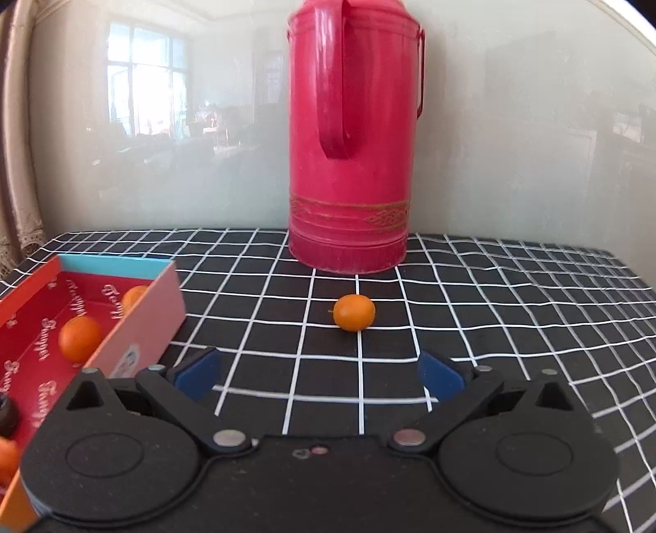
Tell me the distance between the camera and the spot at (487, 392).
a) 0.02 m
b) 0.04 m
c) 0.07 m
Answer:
c
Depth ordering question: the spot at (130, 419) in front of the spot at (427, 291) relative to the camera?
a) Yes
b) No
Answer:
a
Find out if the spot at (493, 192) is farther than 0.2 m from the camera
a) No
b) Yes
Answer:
b
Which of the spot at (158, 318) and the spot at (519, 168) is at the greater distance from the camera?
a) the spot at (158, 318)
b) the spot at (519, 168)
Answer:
b
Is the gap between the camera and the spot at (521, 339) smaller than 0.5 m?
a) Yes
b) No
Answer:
a
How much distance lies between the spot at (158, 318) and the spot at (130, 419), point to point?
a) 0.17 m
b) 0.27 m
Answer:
a
